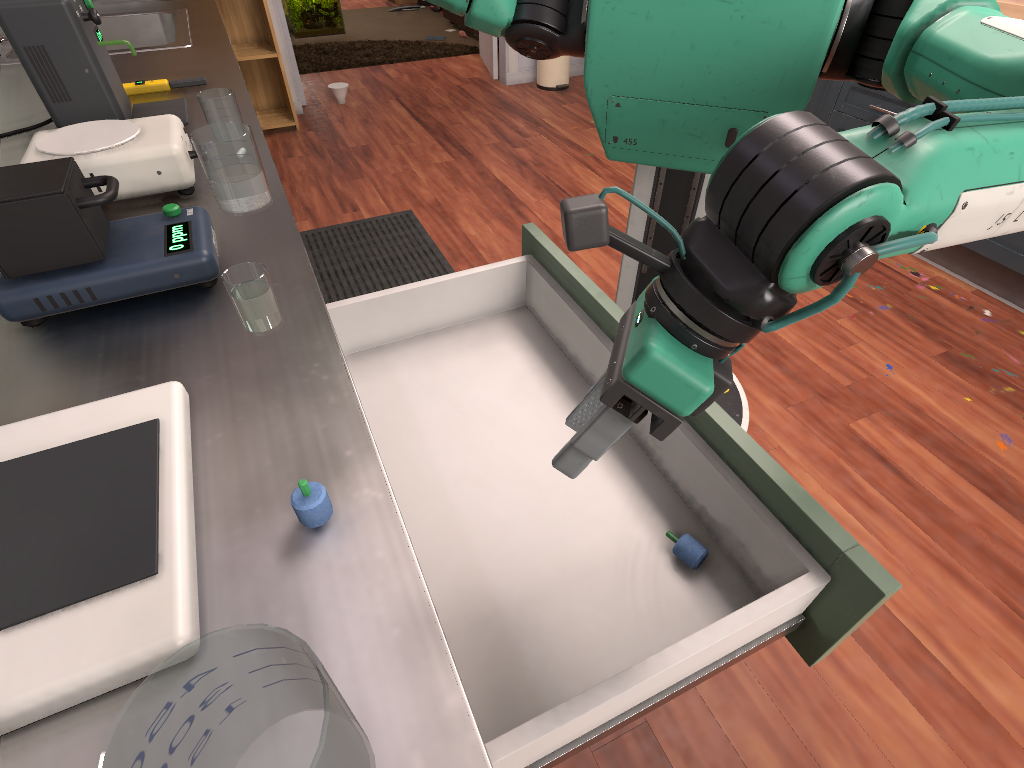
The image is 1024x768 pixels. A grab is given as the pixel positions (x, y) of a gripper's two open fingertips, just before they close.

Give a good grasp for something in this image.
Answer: [[281, 525], [344, 494]]

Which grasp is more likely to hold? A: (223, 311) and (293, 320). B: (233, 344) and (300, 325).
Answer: A

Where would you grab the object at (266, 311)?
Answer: [[229, 322], [290, 305]]

